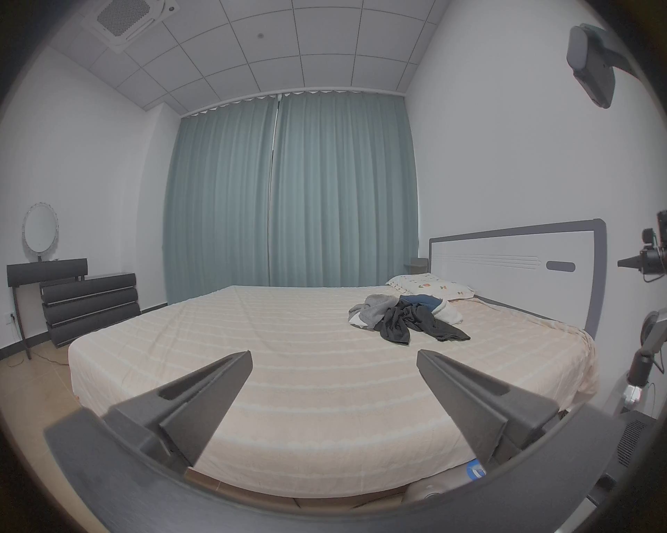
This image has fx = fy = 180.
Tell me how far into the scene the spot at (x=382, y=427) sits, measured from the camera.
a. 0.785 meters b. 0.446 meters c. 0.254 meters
c. 0.254 meters
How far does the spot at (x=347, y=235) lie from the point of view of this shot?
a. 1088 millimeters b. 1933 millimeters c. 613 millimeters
b. 1933 millimeters
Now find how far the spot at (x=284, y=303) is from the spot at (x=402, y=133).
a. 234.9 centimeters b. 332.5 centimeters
a. 234.9 centimeters
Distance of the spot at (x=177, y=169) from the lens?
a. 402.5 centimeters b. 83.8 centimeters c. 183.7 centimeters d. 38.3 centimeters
c. 183.7 centimeters
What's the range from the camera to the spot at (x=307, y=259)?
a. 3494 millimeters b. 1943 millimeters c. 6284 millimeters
b. 1943 millimeters
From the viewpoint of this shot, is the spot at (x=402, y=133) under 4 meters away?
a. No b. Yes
b. Yes
